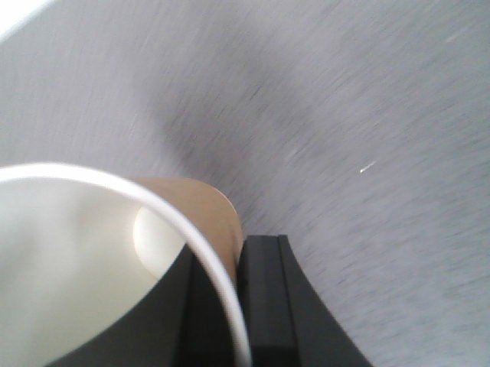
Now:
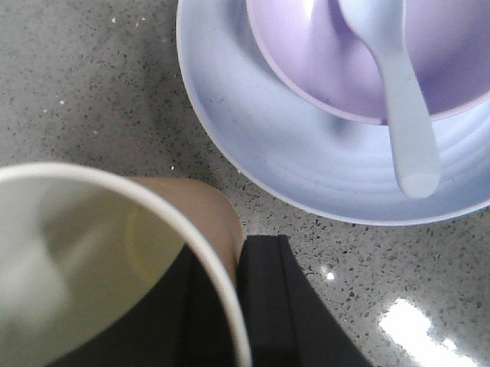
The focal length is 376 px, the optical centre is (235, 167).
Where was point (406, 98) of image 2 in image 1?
out of view
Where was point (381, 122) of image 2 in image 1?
out of view
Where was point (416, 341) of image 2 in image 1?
out of view
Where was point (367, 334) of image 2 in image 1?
out of view
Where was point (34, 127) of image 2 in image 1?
[369, 38]
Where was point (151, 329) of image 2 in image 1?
on the gripper
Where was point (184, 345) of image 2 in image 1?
on the gripper
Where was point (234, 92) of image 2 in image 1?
out of view
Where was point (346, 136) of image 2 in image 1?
out of view
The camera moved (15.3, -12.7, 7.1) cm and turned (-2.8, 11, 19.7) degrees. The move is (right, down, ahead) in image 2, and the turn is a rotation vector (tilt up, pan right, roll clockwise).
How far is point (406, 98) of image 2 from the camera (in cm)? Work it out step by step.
Match in image 1: out of view, so can't triangulate
Depth ≈ 16.6 cm
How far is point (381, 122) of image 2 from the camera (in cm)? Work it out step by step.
Match in image 1: out of view, so can't triangulate
Depth ≈ 16.8 cm
